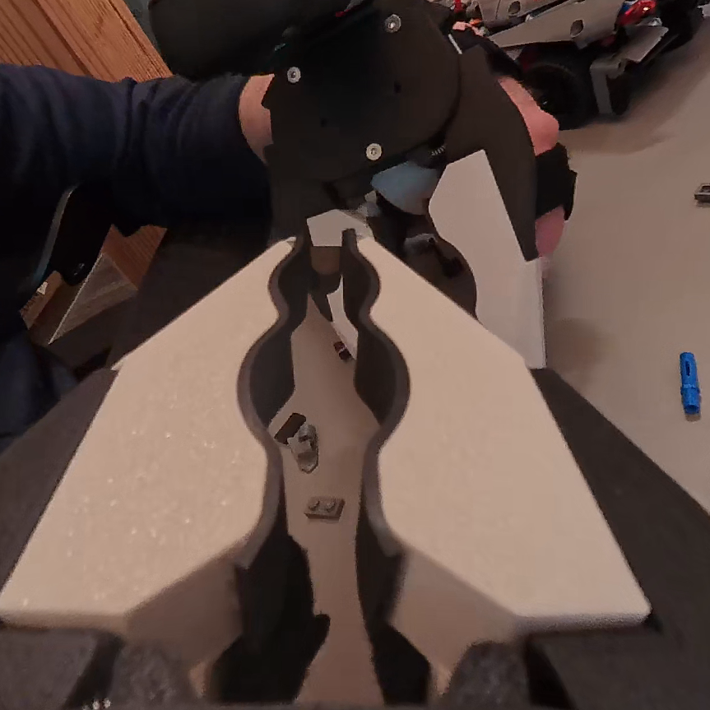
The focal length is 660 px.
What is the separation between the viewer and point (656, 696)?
0.061 m

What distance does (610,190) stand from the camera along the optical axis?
329 millimetres

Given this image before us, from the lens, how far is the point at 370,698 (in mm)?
215

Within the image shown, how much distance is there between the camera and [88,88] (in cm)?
43.9

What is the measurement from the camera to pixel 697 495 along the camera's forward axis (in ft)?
0.690

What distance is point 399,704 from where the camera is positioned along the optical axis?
0.209 metres
